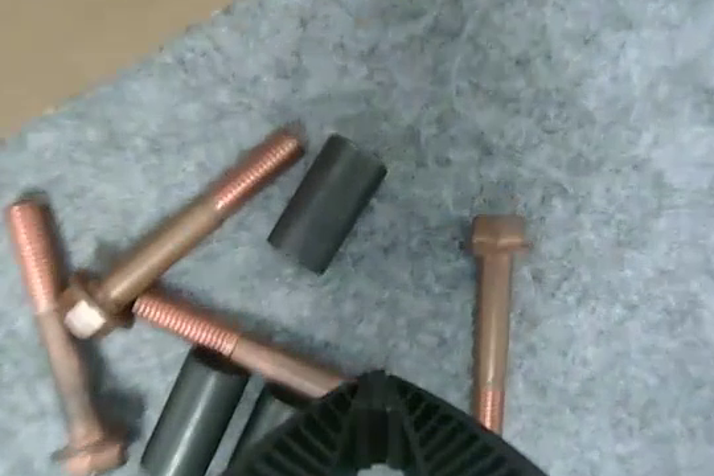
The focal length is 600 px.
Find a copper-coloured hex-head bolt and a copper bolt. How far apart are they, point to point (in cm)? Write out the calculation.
Copper-coloured hex-head bolt: at (93, 311), depth ≈ 15.3 cm
Copper bolt: at (497, 236), depth ≈ 16.5 cm
Difference in the image plane ≈ 10.7 cm
Depth difference = 16.5 - 15.3 = 1.2 cm
Distance = √(difference in the image plane² + depth difference²) = √(10.7² + 1.2²) = 10.8 cm
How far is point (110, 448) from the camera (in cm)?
15.9
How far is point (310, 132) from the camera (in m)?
0.17
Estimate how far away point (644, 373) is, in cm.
18.6
